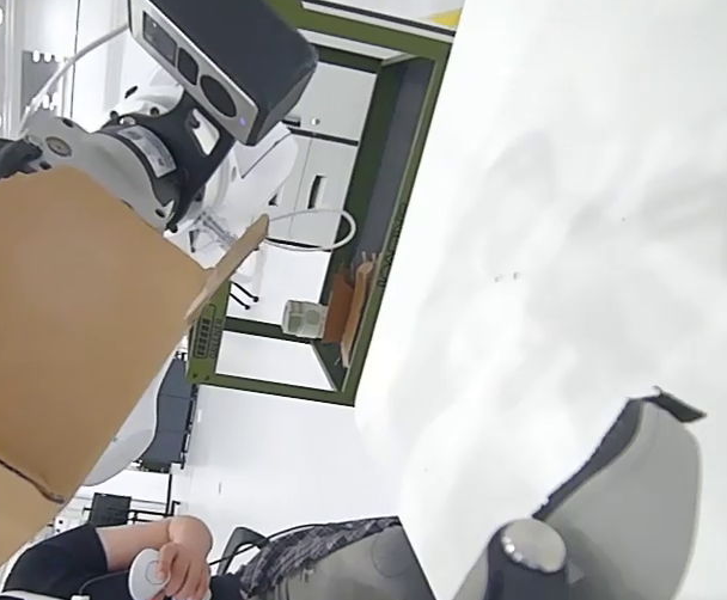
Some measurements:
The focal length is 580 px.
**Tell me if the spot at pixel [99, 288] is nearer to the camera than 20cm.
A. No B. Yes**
B. Yes

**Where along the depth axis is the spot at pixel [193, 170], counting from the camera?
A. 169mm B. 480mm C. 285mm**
C. 285mm

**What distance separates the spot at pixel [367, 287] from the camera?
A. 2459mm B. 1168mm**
B. 1168mm

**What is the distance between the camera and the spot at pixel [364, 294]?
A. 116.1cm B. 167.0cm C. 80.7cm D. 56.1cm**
A. 116.1cm

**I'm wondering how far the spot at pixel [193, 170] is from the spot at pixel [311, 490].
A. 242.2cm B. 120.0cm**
A. 242.2cm

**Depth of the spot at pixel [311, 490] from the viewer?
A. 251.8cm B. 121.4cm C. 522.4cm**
A. 251.8cm

